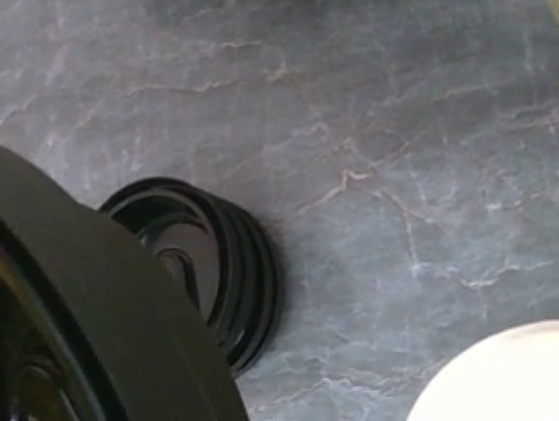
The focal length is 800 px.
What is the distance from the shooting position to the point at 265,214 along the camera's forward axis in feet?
1.239

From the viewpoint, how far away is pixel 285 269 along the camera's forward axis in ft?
1.200

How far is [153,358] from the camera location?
72 mm

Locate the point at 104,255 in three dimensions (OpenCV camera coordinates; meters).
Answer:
(-0.017, 0.004, 0.077)

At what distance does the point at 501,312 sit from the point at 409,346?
39 millimetres

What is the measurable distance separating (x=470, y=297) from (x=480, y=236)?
0.081ft

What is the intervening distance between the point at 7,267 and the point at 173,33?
372 millimetres

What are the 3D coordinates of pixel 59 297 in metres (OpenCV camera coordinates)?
(-0.020, 0.008, 0.070)

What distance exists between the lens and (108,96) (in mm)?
443

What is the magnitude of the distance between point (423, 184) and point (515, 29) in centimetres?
7.3

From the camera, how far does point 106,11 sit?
45.9 centimetres

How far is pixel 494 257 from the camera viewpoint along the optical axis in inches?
12.63

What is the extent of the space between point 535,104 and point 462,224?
55mm

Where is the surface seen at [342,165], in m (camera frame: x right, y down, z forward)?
(0.028, -0.020, 0.362)

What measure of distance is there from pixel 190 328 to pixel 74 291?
14 millimetres

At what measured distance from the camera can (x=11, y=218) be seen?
0.244 ft

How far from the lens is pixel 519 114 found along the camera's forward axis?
32.9 centimetres

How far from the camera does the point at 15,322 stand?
0.419ft
